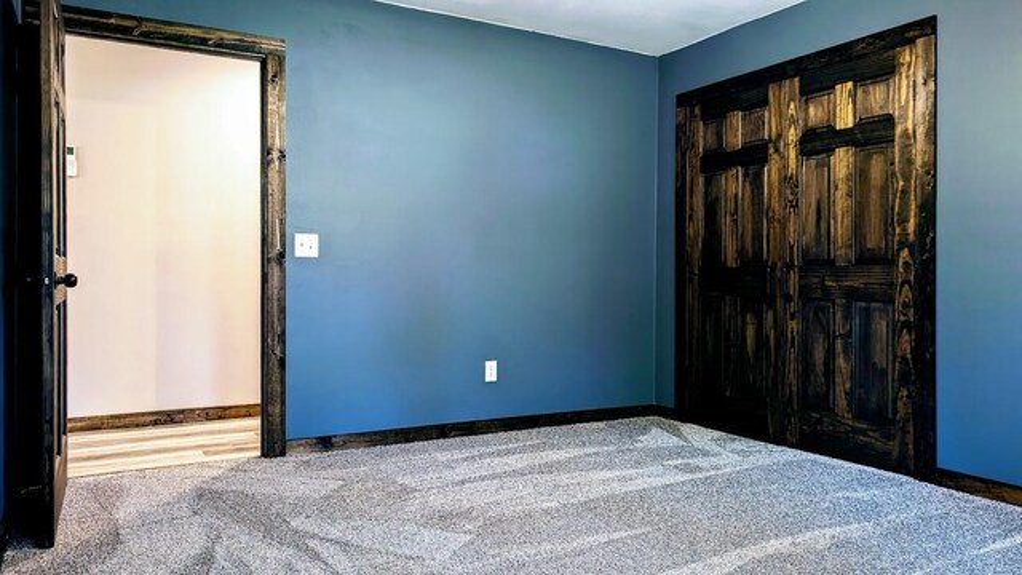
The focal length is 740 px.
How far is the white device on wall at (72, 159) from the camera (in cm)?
410.9
